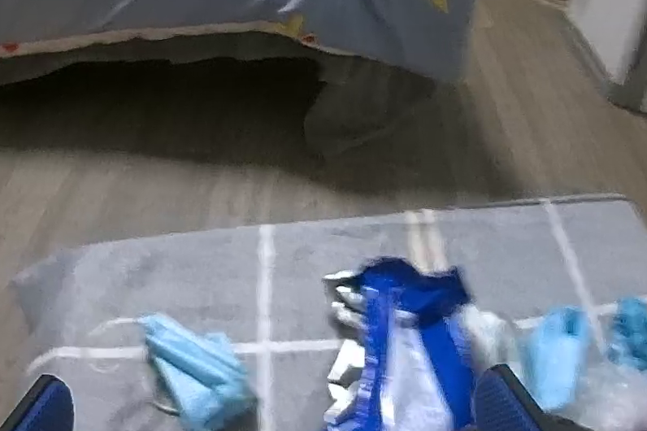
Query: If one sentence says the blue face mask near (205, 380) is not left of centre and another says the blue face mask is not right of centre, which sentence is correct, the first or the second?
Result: The second.
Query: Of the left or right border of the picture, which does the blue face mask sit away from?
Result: Right.
